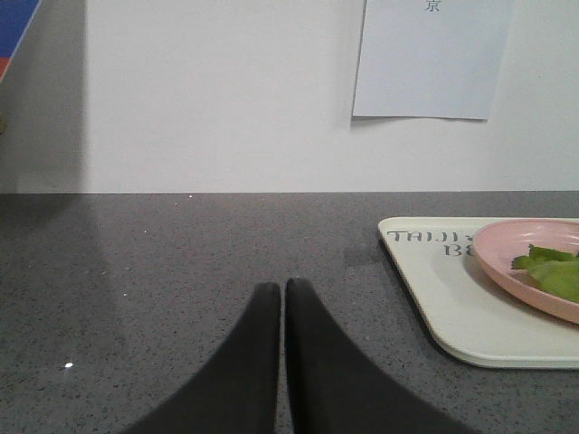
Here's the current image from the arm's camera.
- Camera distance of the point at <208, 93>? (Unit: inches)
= 25.5
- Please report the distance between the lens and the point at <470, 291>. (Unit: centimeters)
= 39.8
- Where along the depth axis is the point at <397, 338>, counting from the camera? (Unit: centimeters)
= 33.2
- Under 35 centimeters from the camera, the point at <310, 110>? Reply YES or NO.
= NO
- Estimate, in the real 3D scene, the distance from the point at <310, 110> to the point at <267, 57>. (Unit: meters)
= 0.099
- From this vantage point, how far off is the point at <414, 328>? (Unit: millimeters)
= 345
